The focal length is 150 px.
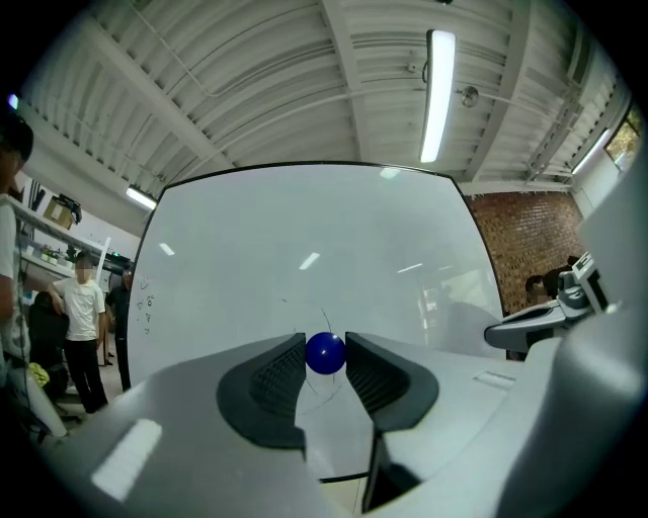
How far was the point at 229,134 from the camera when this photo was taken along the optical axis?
114.4 centimetres

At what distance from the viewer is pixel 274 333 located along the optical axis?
278mm

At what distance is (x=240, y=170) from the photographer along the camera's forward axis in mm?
432

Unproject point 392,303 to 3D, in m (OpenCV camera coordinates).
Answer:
(0.149, 0.097, 0.308)

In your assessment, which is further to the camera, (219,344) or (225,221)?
(225,221)

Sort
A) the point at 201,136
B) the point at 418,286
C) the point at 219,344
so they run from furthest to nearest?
1. the point at 201,136
2. the point at 418,286
3. the point at 219,344

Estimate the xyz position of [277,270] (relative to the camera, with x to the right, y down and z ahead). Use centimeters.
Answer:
(-9.9, 2.7, 32.2)

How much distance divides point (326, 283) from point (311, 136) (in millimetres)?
1680

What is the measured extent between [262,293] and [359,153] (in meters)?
1.730

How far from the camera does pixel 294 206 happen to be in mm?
382

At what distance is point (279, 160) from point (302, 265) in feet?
5.734

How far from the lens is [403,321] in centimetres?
29.5

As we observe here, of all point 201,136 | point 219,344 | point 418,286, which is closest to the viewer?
point 219,344

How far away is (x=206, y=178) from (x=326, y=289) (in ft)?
1.807

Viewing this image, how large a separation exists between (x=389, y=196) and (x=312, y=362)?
45.4cm

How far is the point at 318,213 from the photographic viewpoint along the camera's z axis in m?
0.377

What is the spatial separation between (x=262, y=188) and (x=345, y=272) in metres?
0.331

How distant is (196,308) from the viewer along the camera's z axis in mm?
281

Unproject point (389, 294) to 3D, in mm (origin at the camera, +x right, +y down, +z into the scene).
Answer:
(143, 80, 315)

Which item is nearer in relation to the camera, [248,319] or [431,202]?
[248,319]

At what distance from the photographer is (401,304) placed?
308 mm

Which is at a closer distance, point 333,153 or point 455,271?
point 455,271

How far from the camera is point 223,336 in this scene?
10.51 inches
